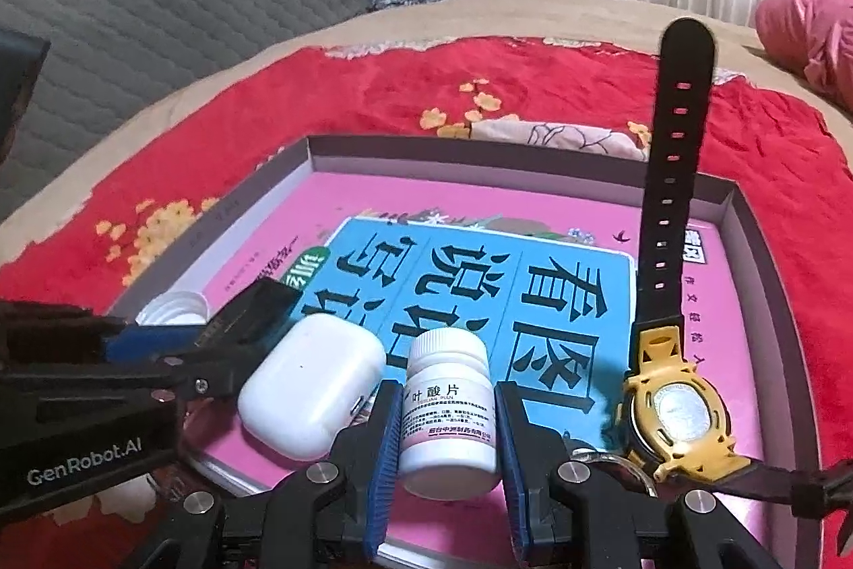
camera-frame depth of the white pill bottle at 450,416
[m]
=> Estimated at 0.10 metres.
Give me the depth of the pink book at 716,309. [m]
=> It's roughly 0.17 metres from the lens.
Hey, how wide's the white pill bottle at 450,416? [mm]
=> Looks like 24 millimetres.
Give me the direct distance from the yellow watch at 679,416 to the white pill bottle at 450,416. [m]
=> approx 0.08 metres
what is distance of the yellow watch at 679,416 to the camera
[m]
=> It's 0.12 metres away.
